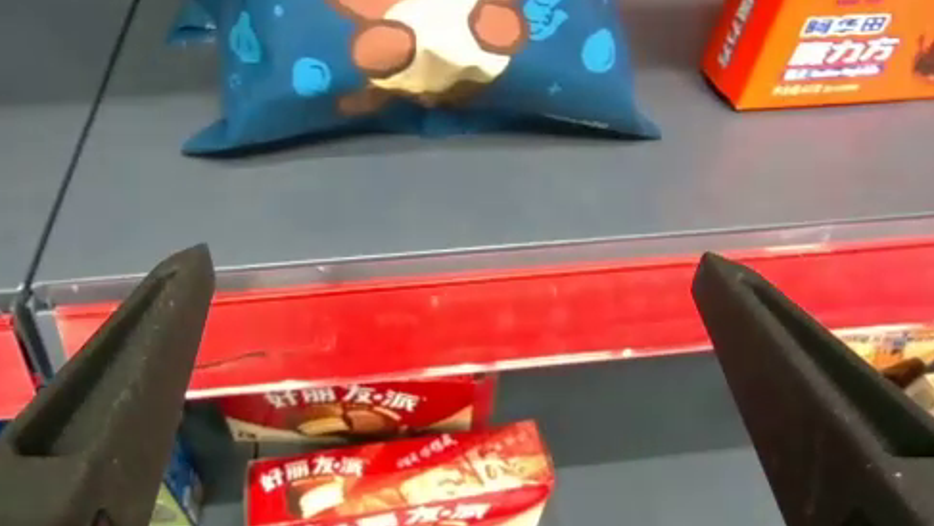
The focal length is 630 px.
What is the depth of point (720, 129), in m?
0.27
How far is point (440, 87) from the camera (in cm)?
23.3
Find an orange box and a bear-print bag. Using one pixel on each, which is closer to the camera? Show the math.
Orange box: at (862, 22), depth: about 25.1 cm
Bear-print bag: at (392, 37), depth: about 22.0 cm
Comparison: 22.0 < 25.1
Closer: bear-print bag
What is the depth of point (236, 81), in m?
0.24
